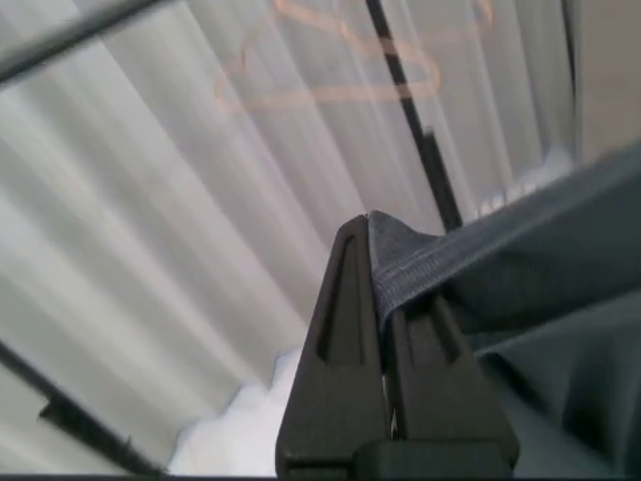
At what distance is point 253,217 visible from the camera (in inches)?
51.28

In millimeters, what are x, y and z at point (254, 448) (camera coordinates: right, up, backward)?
(-200, -636, -1313)

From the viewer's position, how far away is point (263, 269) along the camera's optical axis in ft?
4.473

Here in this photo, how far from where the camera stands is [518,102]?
5.299ft

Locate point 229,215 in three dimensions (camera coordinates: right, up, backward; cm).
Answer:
(-26.3, 7.1, -125.6)

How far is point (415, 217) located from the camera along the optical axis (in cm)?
155.6

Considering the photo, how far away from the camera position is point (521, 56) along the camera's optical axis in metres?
1.540

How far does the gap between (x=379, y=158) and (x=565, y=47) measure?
3.022ft

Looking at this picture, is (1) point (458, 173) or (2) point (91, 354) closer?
(2) point (91, 354)

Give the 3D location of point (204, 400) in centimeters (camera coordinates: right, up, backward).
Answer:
(-38.1, -53.1, -143.2)

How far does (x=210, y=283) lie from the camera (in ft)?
4.350

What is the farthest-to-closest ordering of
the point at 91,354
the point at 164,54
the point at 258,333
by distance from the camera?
the point at 258,333 → the point at 91,354 → the point at 164,54

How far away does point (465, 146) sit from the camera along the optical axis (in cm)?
154.0

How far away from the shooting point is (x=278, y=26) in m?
1.151

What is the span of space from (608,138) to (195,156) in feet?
4.528

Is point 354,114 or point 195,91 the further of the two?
point 354,114

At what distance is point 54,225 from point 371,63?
3.198 ft

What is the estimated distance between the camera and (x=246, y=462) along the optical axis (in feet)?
4.216

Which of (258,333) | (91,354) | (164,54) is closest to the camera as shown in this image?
(164,54)

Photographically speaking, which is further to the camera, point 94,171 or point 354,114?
point 354,114

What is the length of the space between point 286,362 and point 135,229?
69.7 centimetres

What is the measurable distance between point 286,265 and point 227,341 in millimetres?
303
